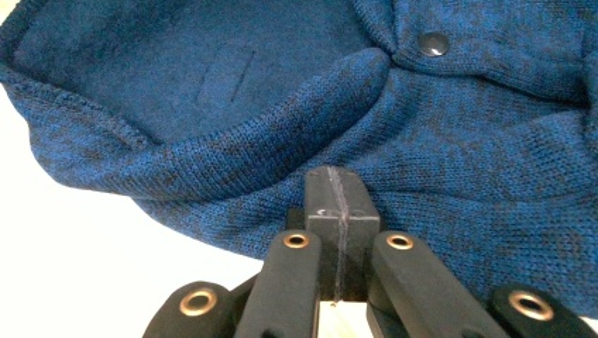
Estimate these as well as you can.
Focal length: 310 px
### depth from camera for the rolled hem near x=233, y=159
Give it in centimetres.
Looks like 10.1 cm.

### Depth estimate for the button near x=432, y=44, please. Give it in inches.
About 5.3 in.

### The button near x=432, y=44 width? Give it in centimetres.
It's about 1.3 cm across.

